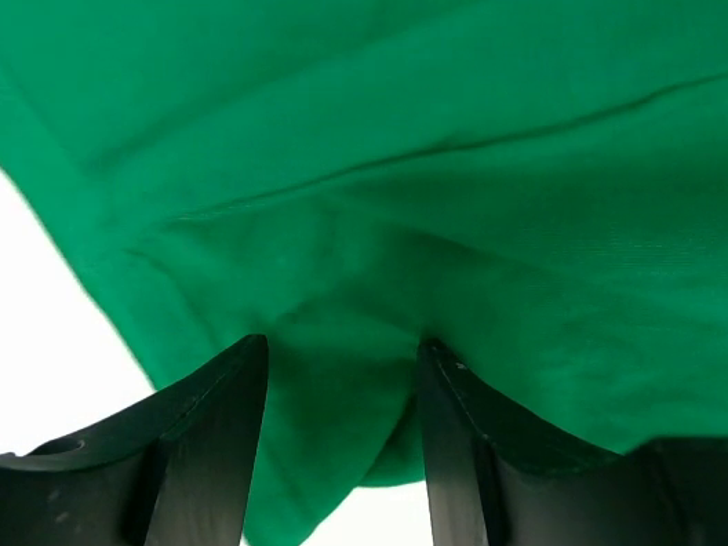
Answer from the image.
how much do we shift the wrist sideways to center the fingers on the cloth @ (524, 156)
right by 4.1cm

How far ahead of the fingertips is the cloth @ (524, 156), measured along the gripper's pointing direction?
about 1.4cm

